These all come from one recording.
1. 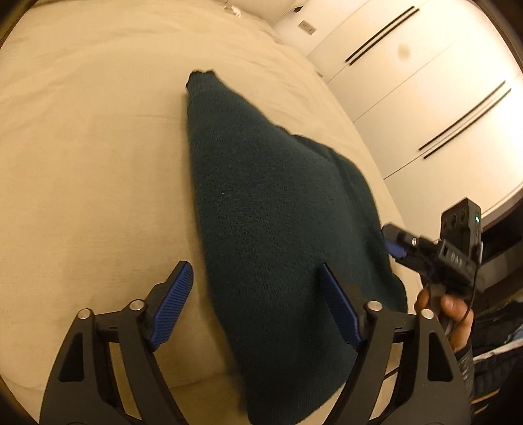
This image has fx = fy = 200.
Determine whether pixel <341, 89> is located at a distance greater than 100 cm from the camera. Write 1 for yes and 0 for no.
1
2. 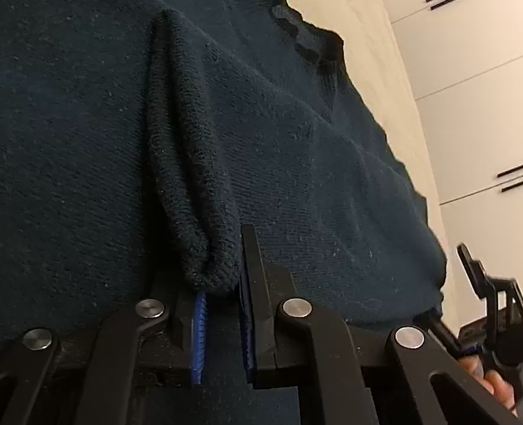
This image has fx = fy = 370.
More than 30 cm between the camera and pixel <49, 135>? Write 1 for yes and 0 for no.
0
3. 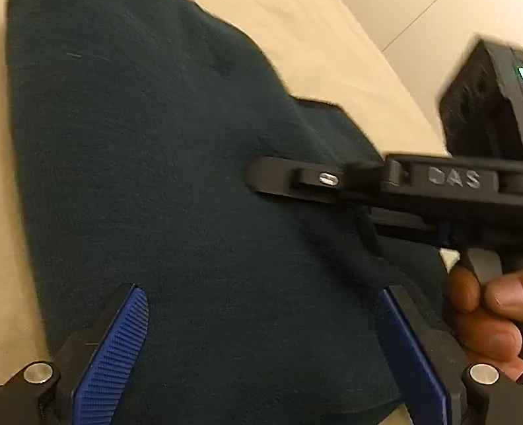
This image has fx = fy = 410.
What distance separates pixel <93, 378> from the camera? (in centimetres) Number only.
8.2
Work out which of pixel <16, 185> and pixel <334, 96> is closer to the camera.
pixel <16, 185>
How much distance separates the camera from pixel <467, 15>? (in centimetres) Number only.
139.9
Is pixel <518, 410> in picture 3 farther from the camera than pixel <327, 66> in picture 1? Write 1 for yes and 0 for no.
0
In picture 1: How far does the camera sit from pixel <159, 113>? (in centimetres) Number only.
19.6
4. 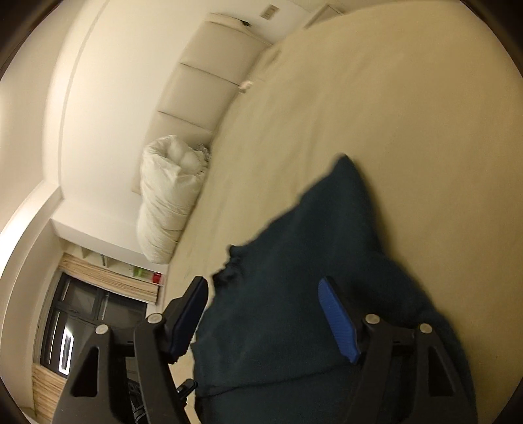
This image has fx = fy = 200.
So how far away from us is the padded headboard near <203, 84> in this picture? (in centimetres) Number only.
130.7
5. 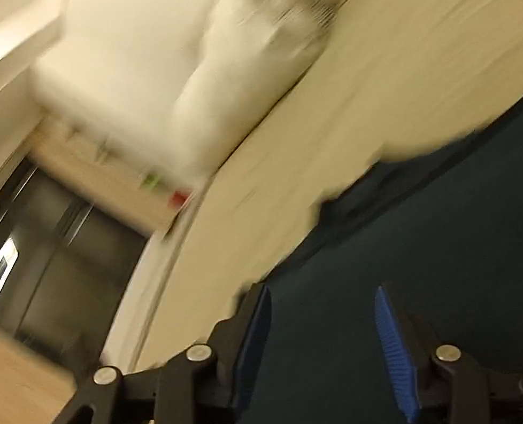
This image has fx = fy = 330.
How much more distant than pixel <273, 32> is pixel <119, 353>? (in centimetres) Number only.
137.2
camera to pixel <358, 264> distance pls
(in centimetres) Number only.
26.1
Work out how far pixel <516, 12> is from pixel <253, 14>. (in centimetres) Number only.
97.0
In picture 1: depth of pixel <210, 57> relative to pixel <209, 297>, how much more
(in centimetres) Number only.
18.8
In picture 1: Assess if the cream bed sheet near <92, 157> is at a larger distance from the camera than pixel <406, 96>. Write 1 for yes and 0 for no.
0
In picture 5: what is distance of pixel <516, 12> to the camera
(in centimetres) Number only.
21.5
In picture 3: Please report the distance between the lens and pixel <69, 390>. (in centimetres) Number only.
7.5
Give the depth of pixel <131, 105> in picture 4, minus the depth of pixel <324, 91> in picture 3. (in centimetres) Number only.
81.3
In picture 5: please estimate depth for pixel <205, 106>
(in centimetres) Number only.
127.9
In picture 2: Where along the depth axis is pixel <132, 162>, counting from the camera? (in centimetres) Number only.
13.5
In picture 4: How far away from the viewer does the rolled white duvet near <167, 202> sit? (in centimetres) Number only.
110.0
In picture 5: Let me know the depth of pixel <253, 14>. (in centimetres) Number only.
100.3
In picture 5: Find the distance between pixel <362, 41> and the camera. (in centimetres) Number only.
66.3
